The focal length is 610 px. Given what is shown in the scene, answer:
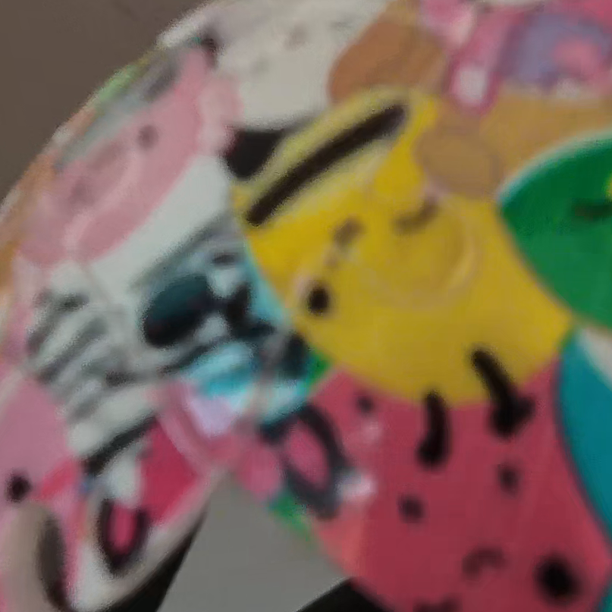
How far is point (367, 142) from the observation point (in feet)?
0.136

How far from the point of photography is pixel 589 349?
33 mm

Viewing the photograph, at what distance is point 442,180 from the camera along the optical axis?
39 mm

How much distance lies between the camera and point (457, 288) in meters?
0.037

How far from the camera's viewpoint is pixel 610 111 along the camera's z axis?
0.037 m

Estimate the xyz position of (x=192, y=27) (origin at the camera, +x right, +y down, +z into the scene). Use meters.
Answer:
(-0.008, -0.023, 0.057)

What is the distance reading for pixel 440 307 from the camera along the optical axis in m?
0.037

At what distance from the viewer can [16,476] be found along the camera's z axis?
4.9 centimetres

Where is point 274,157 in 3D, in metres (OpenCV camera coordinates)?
(-0.001, -0.010, 0.044)

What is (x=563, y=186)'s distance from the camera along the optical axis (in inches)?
1.43

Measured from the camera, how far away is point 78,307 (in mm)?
48
